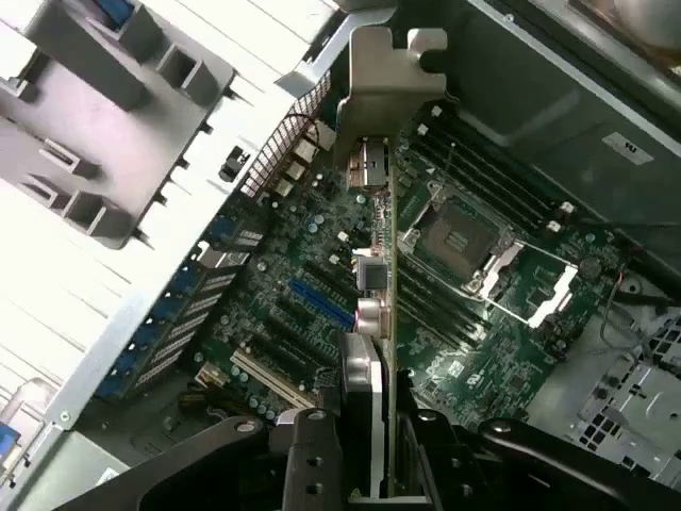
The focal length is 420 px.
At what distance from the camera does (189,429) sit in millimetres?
304

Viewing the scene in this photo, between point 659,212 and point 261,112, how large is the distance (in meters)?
0.296

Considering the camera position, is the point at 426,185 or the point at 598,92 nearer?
the point at 598,92

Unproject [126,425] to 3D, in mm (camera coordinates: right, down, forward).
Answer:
(-136, 105, 264)

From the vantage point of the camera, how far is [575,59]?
23.0 cm

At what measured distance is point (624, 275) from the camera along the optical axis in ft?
1.265

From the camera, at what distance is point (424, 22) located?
27.7cm

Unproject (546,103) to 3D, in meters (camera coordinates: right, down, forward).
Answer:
(0.139, -0.105, 0.278)

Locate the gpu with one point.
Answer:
(374,275)

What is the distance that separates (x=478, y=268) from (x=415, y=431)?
29.9 centimetres

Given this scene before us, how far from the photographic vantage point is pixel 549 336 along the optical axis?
380 mm

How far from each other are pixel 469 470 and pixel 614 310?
39.4 cm

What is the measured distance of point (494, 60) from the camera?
268 millimetres

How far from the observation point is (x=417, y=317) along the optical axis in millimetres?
378

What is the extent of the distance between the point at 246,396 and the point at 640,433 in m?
0.345

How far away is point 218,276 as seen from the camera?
12.11 inches

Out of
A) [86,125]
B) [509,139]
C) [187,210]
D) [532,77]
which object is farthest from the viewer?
[86,125]

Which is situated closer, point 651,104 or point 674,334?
point 651,104
